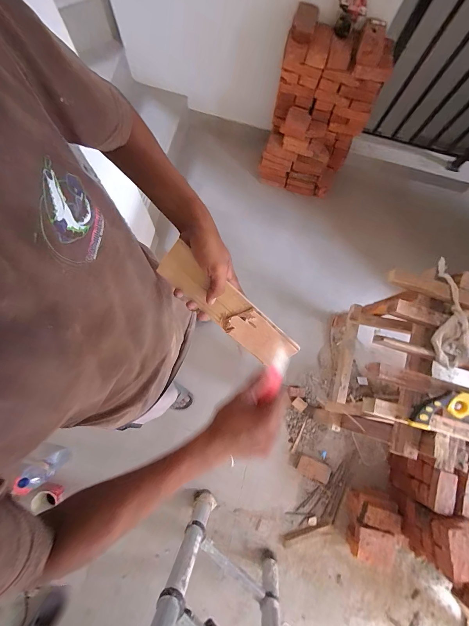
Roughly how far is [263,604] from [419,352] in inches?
43.92

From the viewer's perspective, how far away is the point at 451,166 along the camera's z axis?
1729mm

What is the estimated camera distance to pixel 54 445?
1344mm

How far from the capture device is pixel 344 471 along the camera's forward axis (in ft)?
4.700

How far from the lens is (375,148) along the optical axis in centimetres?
175.7

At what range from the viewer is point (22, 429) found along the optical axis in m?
0.256

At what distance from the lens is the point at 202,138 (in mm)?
1677

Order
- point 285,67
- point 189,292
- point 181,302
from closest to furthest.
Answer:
point 189,292
point 181,302
point 285,67

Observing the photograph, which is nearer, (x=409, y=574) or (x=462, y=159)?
(x=409, y=574)

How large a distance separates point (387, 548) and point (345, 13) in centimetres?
206.4

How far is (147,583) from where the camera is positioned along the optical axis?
1264mm

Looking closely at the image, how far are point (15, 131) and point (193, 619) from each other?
122.8cm

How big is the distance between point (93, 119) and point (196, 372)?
1353mm

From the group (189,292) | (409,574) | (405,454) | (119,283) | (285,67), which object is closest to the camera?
(119,283)

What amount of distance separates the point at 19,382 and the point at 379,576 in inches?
69.64

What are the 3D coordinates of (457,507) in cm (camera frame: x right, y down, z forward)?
(94.0, 81.7, 121.9)

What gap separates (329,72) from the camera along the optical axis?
1.122 m

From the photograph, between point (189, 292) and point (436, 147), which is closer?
point (189, 292)

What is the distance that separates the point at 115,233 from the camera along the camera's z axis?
0.313 metres

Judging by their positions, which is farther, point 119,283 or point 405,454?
point 405,454

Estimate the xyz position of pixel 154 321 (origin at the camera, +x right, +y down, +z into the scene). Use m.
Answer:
(-0.123, 0.012, 0.444)

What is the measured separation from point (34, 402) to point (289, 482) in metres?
1.514

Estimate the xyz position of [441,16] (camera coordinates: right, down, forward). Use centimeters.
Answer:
(76.3, -109.5, 106.9)
